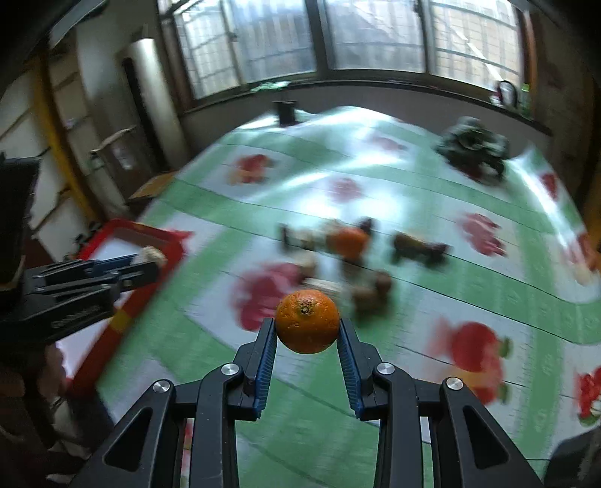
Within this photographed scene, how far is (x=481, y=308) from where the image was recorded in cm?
17.9

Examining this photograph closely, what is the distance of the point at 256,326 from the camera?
0.684ft

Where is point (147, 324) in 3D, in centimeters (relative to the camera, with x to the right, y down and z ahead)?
(-18.3, 6.8, 22.4)

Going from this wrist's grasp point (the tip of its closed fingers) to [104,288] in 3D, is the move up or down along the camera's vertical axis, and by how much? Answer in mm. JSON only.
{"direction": "up", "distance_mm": 24}

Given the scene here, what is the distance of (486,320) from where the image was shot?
169mm

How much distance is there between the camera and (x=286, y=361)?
0.598ft

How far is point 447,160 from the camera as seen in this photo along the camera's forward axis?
0.386m

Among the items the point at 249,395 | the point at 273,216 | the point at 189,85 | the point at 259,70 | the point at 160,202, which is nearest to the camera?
the point at 249,395

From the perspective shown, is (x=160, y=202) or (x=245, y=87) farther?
(x=245, y=87)

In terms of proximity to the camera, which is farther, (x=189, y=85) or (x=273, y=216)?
(x=189, y=85)

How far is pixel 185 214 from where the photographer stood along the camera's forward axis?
369 millimetres

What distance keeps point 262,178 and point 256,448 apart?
1.296 ft

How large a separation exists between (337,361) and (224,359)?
0.100m

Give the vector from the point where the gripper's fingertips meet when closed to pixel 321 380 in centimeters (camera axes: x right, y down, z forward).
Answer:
(1.4, 5.3, 3.8)

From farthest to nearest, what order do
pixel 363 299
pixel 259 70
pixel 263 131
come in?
pixel 259 70, pixel 263 131, pixel 363 299

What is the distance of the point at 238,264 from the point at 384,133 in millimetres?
448

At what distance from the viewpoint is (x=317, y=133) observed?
0.439 meters

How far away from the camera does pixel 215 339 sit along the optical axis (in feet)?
0.670

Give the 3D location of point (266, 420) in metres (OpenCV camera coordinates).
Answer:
(-0.027, 0.119, 0.149)

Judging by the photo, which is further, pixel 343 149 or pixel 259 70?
pixel 259 70

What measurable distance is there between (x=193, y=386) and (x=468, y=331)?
217mm

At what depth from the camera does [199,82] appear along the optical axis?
1460mm

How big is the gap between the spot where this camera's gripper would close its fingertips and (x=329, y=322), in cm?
2.6

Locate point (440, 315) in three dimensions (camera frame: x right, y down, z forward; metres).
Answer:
(0.128, 0.045, 0.185)

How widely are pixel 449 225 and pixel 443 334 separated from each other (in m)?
0.162

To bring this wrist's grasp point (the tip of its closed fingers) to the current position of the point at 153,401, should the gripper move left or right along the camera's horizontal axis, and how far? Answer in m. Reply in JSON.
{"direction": "left", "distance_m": 0.050}

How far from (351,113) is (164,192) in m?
0.481
